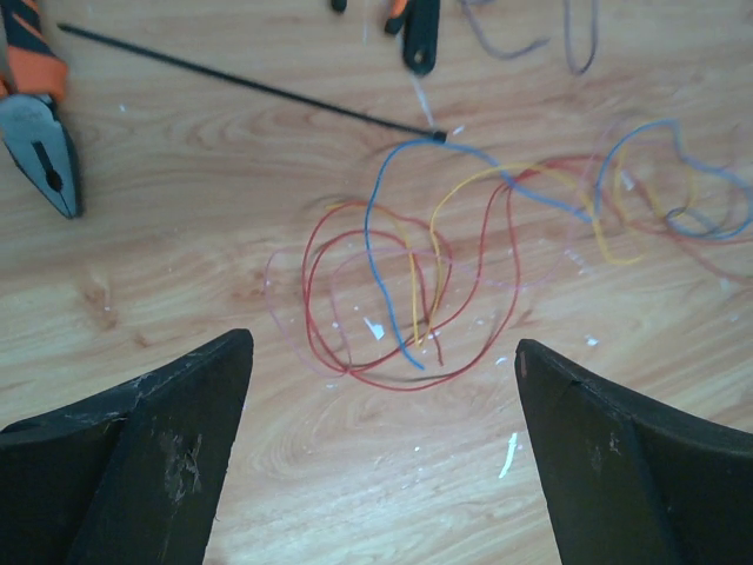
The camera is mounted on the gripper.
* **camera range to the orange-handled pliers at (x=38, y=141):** 245 millimetres.
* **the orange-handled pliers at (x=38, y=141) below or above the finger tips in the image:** Above.
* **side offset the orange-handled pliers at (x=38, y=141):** 189 millimetres to the left.
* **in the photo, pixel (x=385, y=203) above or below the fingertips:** Above.
